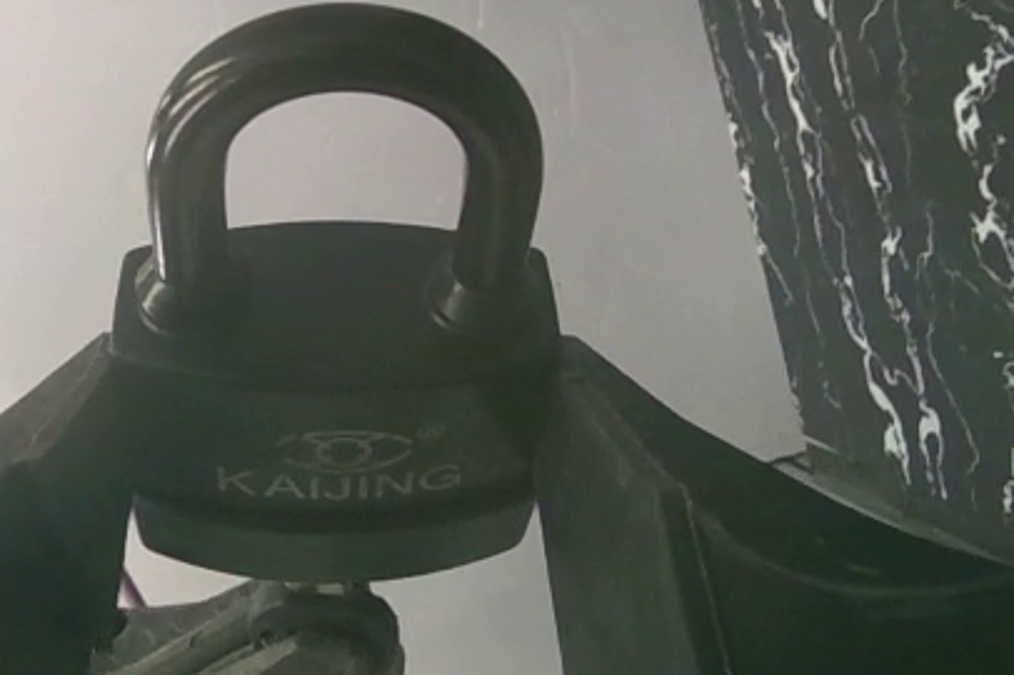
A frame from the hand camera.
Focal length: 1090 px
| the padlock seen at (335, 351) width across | 5.5 cm |
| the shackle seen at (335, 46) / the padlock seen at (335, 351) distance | 3.7 cm |
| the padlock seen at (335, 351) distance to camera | 12.8 cm |
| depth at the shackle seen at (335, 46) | 11.3 cm |
